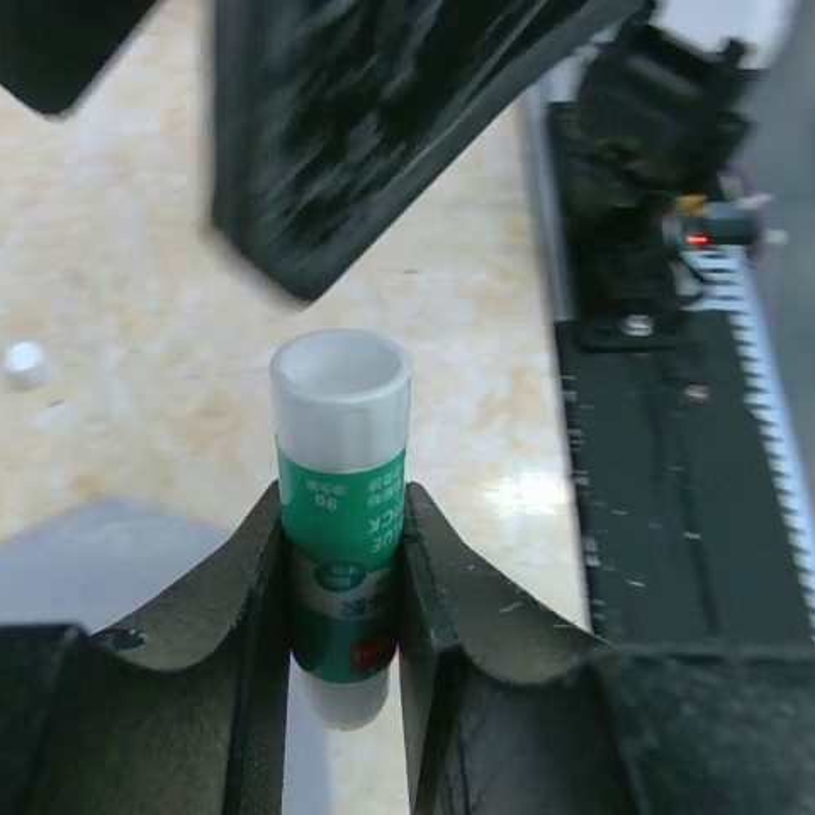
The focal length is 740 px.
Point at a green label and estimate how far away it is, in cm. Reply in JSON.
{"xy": [343, 508], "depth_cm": 10.6}
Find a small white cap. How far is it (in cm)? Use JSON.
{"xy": [348, 705], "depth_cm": 13.4}
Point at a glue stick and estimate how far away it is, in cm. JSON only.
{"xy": [338, 369], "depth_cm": 10.1}
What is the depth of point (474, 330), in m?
0.463
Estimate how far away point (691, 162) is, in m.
0.371
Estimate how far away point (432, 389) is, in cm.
44.6
